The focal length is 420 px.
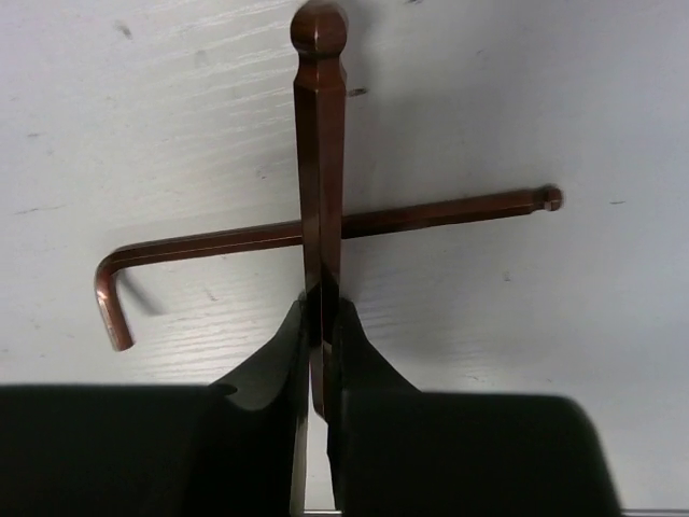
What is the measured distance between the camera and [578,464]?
30mm

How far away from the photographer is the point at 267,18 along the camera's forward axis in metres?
0.09

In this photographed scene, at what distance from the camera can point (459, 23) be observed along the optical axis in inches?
3.31

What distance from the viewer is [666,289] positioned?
0.13 meters

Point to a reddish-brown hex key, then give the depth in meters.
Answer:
[320, 151], 0.094 meters

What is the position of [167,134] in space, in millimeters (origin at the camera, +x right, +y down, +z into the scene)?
(-45, -33, 106)

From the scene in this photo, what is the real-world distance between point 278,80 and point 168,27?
0.082 feet

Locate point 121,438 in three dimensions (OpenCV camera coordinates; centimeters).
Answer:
(-1.7, 1.3, 3.1)

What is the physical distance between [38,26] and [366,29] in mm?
71

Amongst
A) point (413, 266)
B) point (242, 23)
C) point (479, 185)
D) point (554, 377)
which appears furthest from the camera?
point (554, 377)

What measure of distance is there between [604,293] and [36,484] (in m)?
0.15

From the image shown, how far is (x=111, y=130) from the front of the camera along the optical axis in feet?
0.35

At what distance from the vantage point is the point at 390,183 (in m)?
0.11

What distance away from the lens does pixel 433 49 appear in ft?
0.29

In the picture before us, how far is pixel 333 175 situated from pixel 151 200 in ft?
0.19

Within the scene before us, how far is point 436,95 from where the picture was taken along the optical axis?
0.10 m

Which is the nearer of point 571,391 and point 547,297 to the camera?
point 547,297

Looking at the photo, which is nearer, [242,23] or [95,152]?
[242,23]
